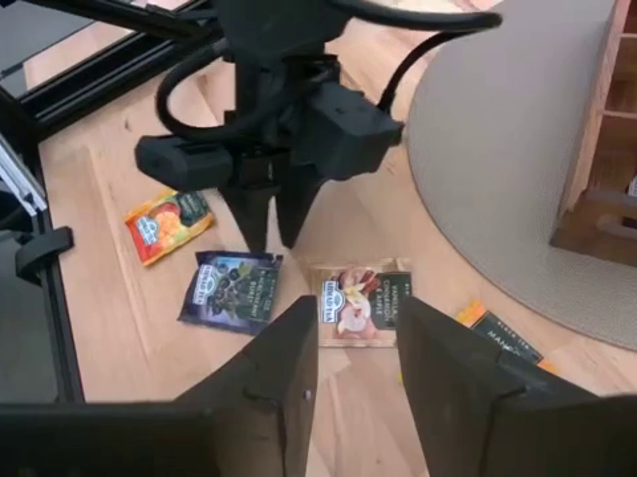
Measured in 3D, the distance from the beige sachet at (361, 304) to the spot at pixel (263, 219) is 93 millimeters.
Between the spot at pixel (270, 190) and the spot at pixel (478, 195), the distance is 165 millimeters.
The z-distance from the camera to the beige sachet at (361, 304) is 310 millimeters.
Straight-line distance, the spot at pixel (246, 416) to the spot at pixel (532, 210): 326 millimeters.
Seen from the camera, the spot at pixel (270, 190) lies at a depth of 278 millimeters.
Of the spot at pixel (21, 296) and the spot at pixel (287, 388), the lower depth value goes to the spot at pixel (287, 388).
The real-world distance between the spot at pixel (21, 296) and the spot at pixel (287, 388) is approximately 1778 millimeters.
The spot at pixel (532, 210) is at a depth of 316 millimeters.
